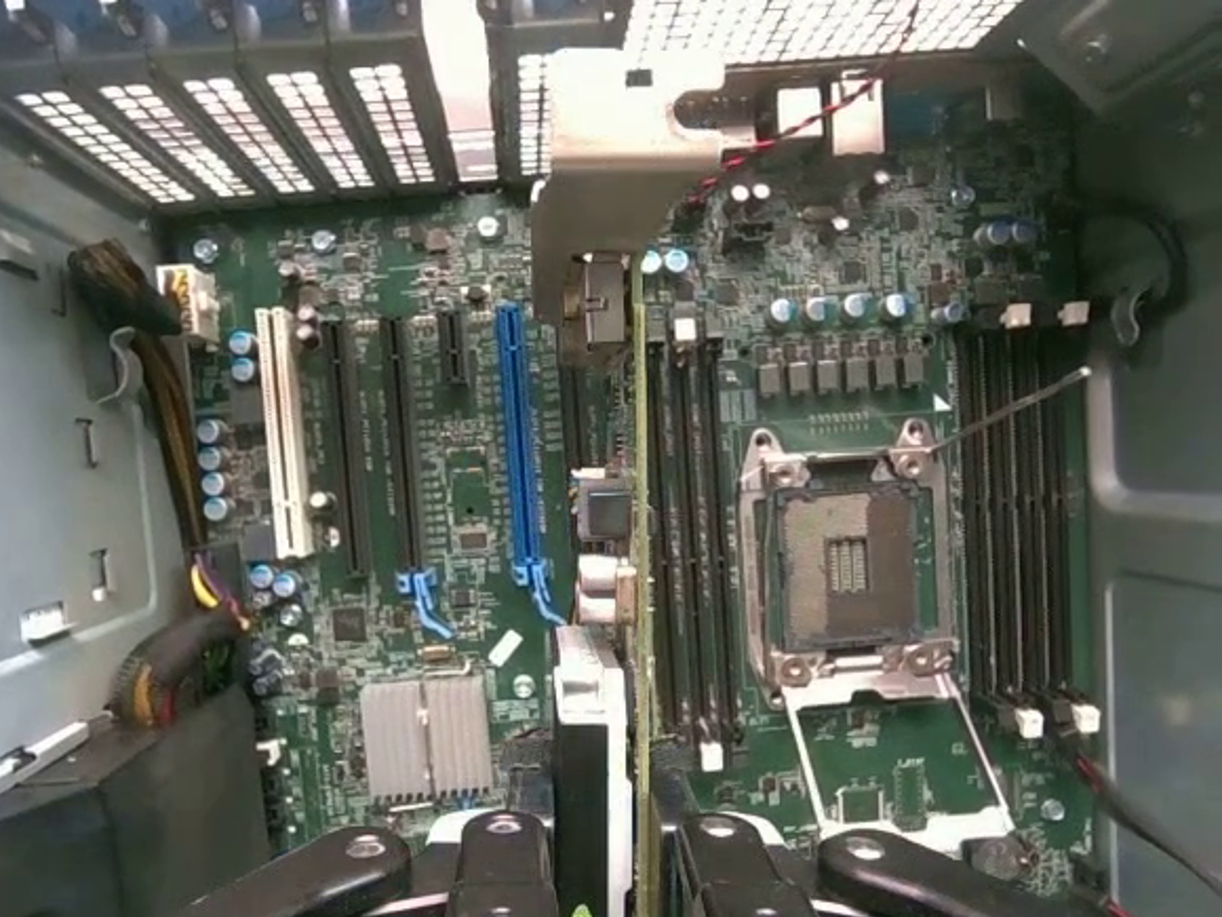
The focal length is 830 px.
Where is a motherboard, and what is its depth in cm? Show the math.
Pixel: (401, 433)
Edge pixels: (230, 544), (1082, 489)
Span in pixels = √((1082 - 230)² + (544 - 489)²) = 854 px
Real span ≈ 31.1 cm
Depth = focal length × real span / span in pixels = 830 × 31.1 / 854 = 30.2 cm
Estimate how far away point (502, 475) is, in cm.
29.9
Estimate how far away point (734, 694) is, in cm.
30.1
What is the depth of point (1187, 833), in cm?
27.0
